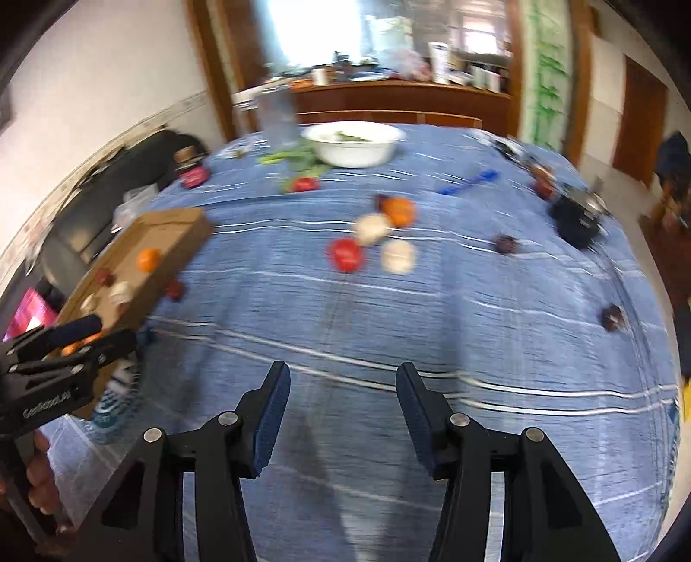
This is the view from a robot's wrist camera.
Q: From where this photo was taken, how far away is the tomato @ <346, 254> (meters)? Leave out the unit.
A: 0.227
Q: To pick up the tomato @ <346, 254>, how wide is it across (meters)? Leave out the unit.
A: 0.028
